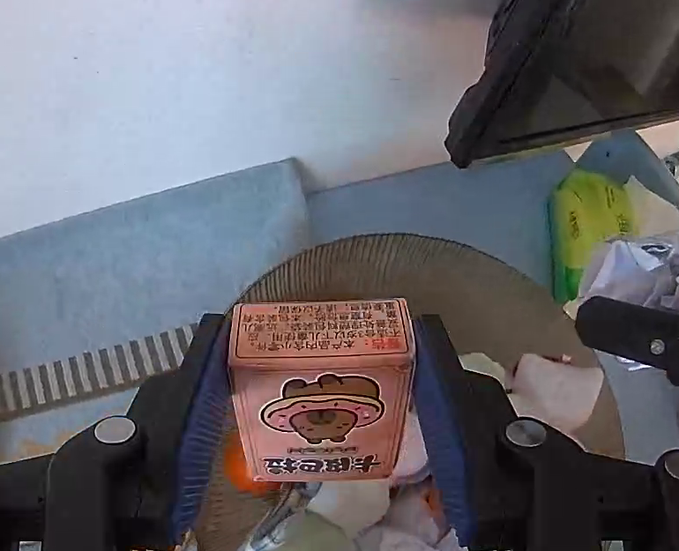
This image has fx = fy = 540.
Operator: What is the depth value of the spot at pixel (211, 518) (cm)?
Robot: 24.3 cm from the camera.
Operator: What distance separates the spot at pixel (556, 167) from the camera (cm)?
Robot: Approximately 53.4 cm.
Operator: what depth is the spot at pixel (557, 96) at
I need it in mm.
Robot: I'd say 246 mm.
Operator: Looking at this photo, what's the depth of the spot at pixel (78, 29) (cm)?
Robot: It's about 20.6 cm away.
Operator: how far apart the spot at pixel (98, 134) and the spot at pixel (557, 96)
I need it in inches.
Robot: That's roughly 9.7 in.
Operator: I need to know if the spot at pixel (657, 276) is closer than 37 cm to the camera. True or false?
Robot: True.
